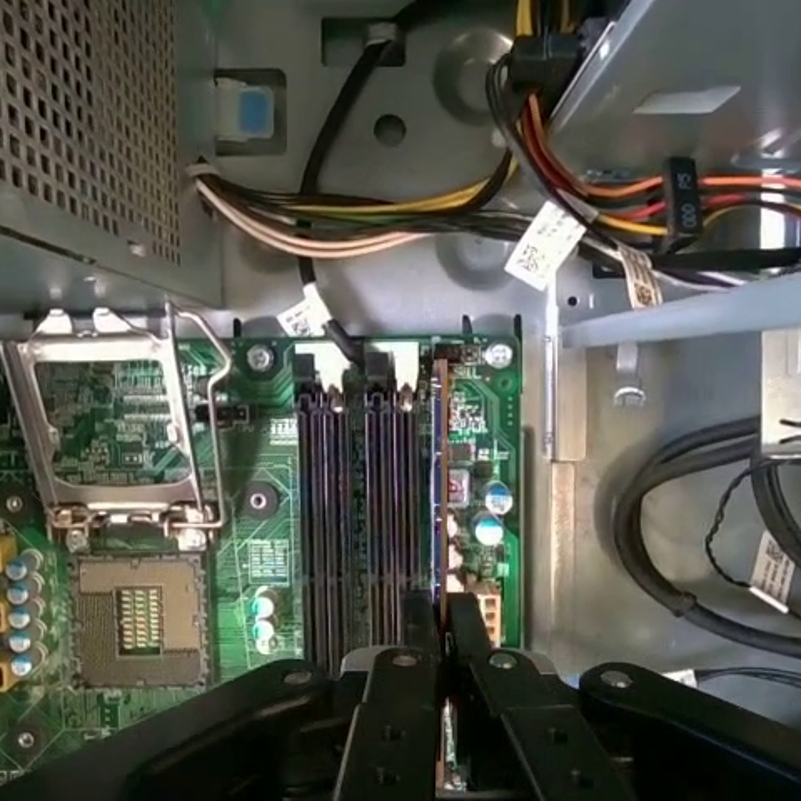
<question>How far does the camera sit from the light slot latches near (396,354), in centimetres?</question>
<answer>18.1 cm.</answer>
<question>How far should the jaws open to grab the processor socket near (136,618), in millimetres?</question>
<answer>40 mm.</answer>
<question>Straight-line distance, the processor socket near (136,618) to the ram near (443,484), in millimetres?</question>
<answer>103 mm.</answer>
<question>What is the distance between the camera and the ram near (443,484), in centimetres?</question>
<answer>19.5 cm.</answer>
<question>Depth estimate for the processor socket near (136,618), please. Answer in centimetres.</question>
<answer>20.2 cm.</answer>
